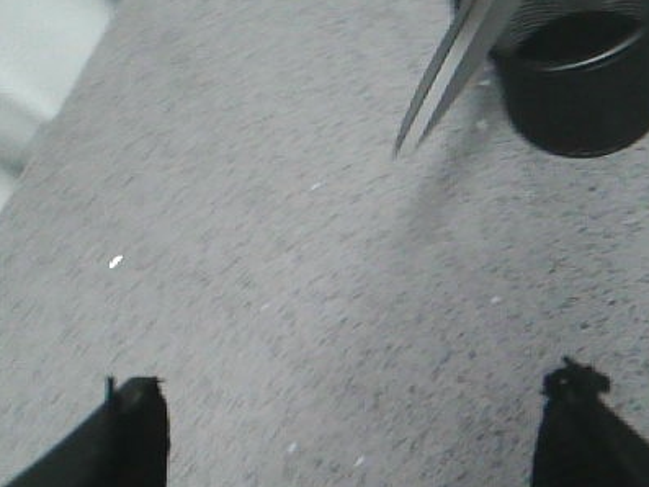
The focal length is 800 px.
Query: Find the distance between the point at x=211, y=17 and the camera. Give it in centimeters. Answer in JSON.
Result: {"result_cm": 50.8}
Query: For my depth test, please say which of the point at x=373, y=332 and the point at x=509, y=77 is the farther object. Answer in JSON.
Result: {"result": "point at x=373, y=332"}
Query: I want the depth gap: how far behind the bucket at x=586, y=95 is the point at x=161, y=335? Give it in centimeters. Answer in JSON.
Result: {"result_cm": 12.2}
